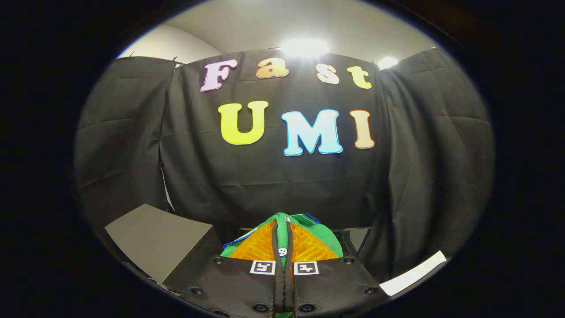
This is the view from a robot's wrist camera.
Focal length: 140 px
What's the range from the camera to the point at (337, 109)?
1) 33 inches
2) 50 inches
3) 78 inches
1)
Tell me if the point at (372, 120) is nearer to the camera than 20 inches.
1) No
2) Yes
1)
Find the distance between the point at (172, 148) and the camera.
1) 30 inches
2) 100 inches
3) 17 inches
4) 55 inches
1)
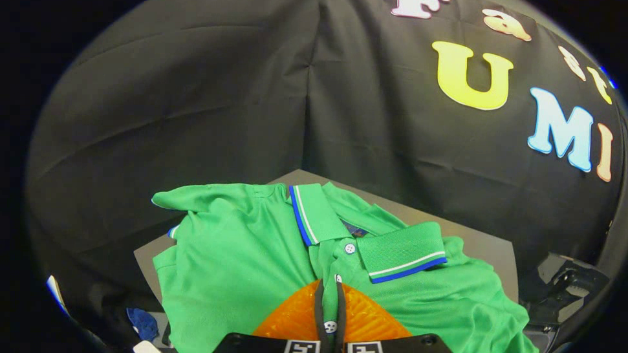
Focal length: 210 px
What's the range from the camera to the green polo shirt at pixel (240, 264)?
1) 4 inches
2) 7 inches
2)
Tell me if the point at (356, 166) is nearer to the camera than 60 inches.
1) No
2) Yes
2)
Find the distance between the point at (299, 54) and the camera.
1) 14 inches
2) 27 inches
2)
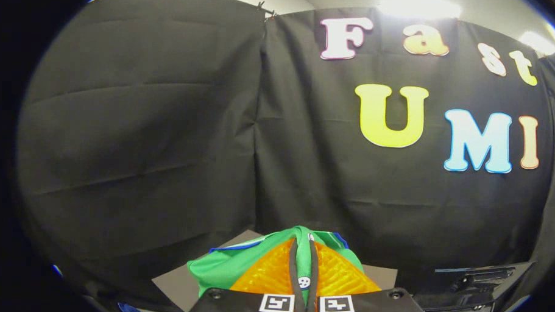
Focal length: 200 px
What's the range from the camera to the point at (209, 57)?
1) 29 inches
2) 70 inches
3) 19 inches
4) 45 inches
1)
Tell me if the point at (222, 202) is nearer to the camera than 50 inches.
1) Yes
2) No
1)
Find the distance between the point at (176, 239) and the camera.
1) 28 inches
2) 61 inches
1)
